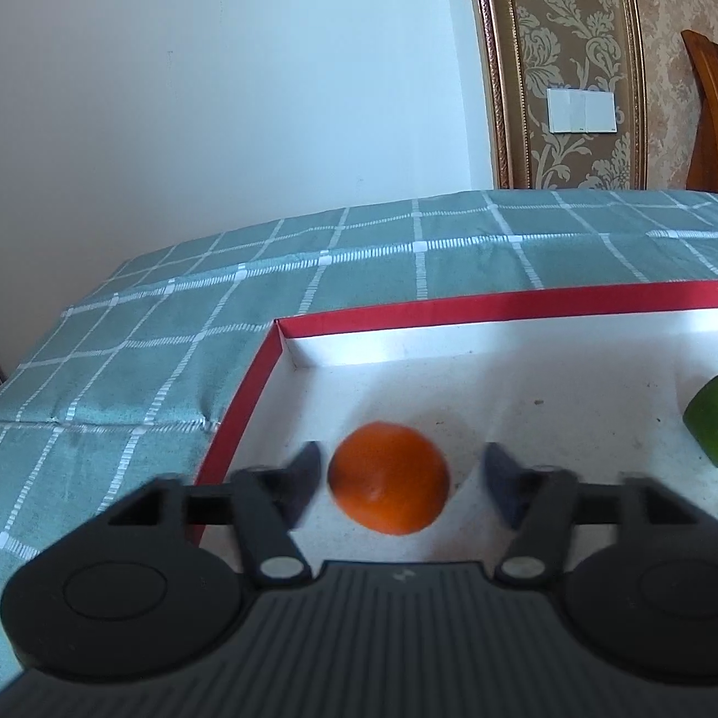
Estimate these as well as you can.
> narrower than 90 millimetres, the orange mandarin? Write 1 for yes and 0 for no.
1
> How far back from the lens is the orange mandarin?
The depth of the orange mandarin is 119 millimetres.
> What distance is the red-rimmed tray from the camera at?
The red-rimmed tray appears at a camera distance of 221 millimetres.
